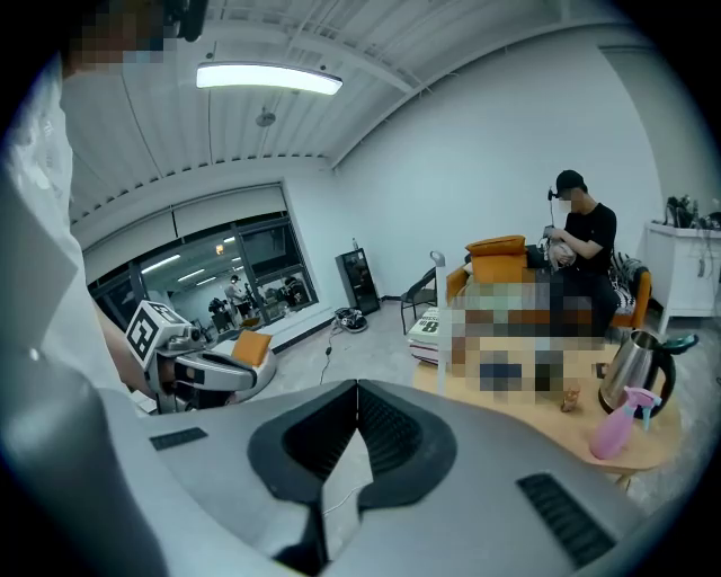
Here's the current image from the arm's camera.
Question: Which sits further from the lens, pixel (x=429, y=157) or pixel (x=287, y=307)?
Answer: pixel (x=287, y=307)

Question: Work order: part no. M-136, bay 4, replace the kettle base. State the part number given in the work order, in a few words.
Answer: Part no. M-136

Question: Estimate the distance from the camera to pixel (x=359, y=321).
Answer: 2.31 meters

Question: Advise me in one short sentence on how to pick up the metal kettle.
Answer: Grip it by its dark handle and keep it level in case there is hot water inside.

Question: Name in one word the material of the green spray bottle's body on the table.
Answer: Pink

Question: What's the z-distance of the handle located at (x=443, y=304) from the camera?
Answer: 0.36 meters

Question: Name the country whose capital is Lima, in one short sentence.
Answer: Lima is the capital of Peru.

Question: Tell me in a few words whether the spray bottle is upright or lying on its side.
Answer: Standing upright

Question: In this picture, how far from the camera is pixel (x=205, y=269)?
Answer: 2.02 meters

